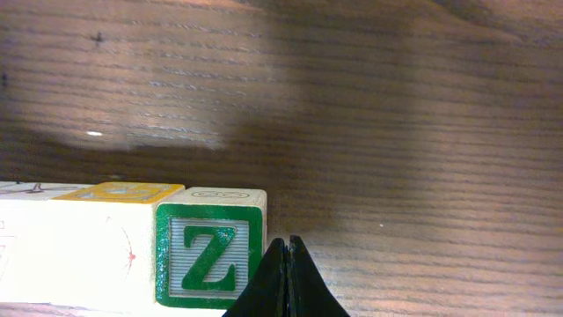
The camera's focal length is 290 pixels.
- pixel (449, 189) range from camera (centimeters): 11
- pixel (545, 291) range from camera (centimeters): 12
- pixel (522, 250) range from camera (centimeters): 12
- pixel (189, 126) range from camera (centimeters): 11
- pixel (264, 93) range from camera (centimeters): 11
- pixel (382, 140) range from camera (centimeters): 11
